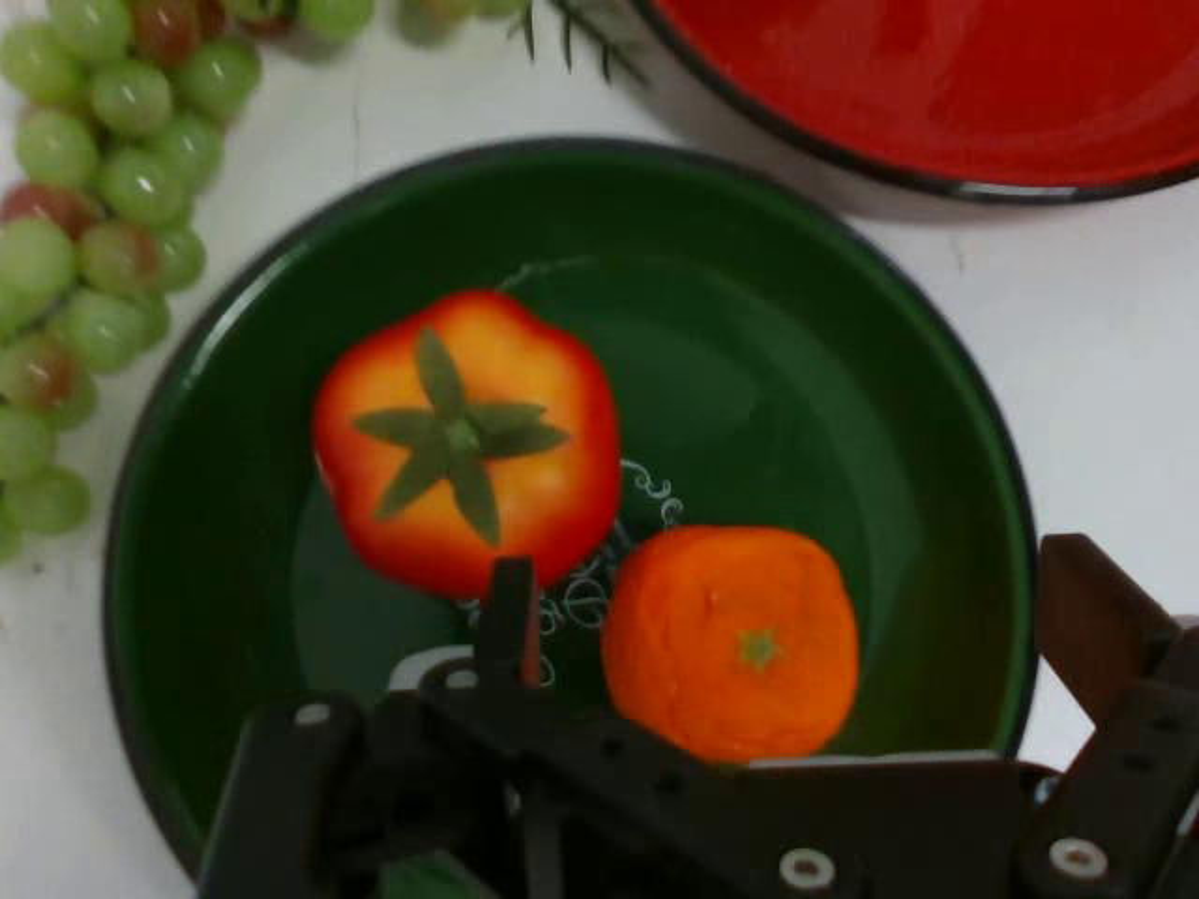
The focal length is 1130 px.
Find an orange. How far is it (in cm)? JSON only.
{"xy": [731, 632], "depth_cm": 24.5}
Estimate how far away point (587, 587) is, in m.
0.293
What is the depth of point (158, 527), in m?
0.265
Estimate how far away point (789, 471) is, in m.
0.302
